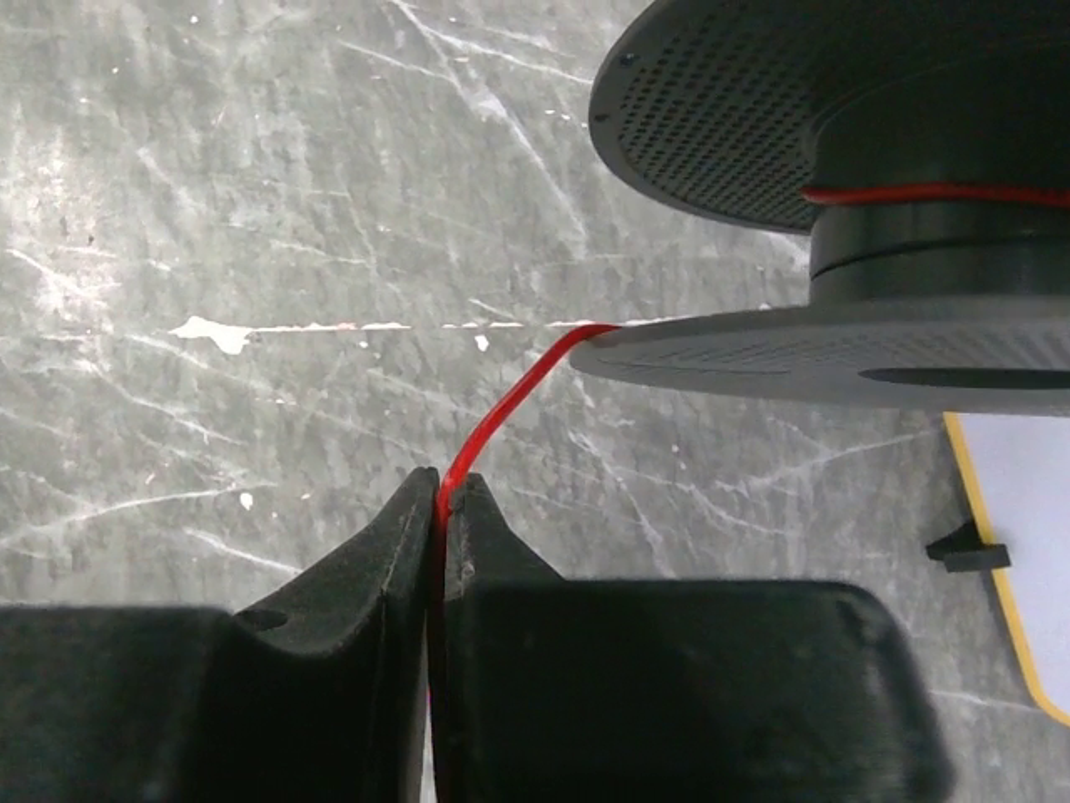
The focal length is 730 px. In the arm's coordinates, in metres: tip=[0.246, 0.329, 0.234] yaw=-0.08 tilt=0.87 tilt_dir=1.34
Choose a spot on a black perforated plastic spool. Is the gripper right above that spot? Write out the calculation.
Black perforated plastic spool: pixel (724, 79)
Going straight down, the gripper lands at: (391, 429)
Gap right in the picture ≈ 0.064 m
Gap up in the picture ≈ 0.090 m
Picture right, in the arm's axes = (cos(yaw), sin(yaw)) = (cos(-0.08), sin(-0.08)) = (0.997, -0.080)
Picture up, in the arm's axes = (-sin(yaw), cos(yaw)) = (0.080, 0.997)
Move = gap right × picture right + gap up × picture up = 0.064 × (0.997, -0.080) + 0.090 × (0.080, 0.997) = (0.071, 0.085) m
Goal = tip + move = (0.246, 0.329) + (0.071, 0.085) = (0.317, 0.414) m
Distance to move = √(0.071² + 0.085²) = 0.111 m
Lined up (within 0.02 m)? 0.111 ≥ 0.02, so no
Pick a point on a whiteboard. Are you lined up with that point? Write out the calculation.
Whiteboard: pixel (1064, 475)
Going straight down, the gripper lands at: (391, 429)
Gap right in the picture ≈ 0.346 m
Gap up in the picture ≈ -0.024 m
Picture right, in the arm's axes = (cos(yaw), sin(yaw)) = (cos(-0.08), sin(-0.08)) = (0.997, -0.080)
Picture up, in the arm's axes = (-sin(yaw), cos(yaw)) = (0.080, 0.997)
Move = gap right × picture right + gap up × picture up = 0.346 × (0.997, -0.080) + (-0.024) × (0.080, 0.997) = (0.343, -0.052) m
Goal = tip + move = (0.246, 0.329) + (0.343, -0.052) = (0.589, 0.277) m
Distance to move = √(0.343² + (-0.052)²) = 0.347 m
Lined up (within 0.02 m)? 0.347 ≥ 0.02, so no
